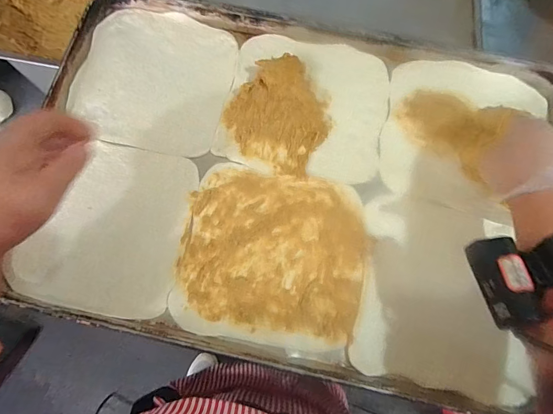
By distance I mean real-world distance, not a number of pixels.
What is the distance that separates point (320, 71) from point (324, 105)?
50 mm

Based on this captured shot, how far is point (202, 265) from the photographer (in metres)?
0.395

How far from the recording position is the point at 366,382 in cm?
34.8

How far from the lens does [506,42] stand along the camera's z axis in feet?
2.453

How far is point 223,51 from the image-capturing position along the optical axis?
1.577 feet

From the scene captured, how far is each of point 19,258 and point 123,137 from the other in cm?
17.5

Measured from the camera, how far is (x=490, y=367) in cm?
37.5

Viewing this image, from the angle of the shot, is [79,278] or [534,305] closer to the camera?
[534,305]

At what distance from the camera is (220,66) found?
0.473 meters

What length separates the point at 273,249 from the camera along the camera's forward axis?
401 mm

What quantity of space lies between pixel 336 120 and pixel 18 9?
510 mm

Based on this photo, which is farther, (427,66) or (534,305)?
(427,66)

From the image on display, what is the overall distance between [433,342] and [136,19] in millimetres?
534

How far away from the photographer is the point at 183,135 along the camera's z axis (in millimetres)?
445

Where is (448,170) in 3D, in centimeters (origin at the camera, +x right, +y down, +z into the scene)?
(19.8, -4.1, 43.5)

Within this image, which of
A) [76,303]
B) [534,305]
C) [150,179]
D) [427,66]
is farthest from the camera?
[427,66]

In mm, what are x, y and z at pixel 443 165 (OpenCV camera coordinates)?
(193, -48, 438)

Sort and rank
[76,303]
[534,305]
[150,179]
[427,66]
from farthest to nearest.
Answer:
[427,66]
[150,179]
[76,303]
[534,305]

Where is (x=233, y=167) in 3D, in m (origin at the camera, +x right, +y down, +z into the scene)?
(-0.050, -0.045, 0.431)

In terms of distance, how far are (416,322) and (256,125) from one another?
28.4 centimetres

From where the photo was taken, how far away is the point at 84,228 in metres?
0.403

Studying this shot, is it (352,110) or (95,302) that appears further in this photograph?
(352,110)

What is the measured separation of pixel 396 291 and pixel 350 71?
27.8 centimetres
